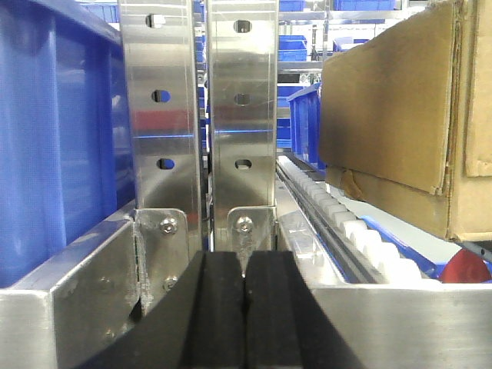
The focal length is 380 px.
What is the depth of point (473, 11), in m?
0.271
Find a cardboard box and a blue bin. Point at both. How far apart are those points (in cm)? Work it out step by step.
Cardboard box: at (405, 140), depth ≈ 35.8 cm
Blue bin: at (67, 172), depth ≈ 25.0 cm
Offset across the image ≈ 27.2 cm
Depth offset = 35.8 − 25.0 = 10.8 cm
Straight-line distance = √(offset across the image² + depth offset²) = √(27.2² + 10.8²) = 29.3 cm
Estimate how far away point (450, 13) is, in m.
0.280
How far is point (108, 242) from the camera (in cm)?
24.8
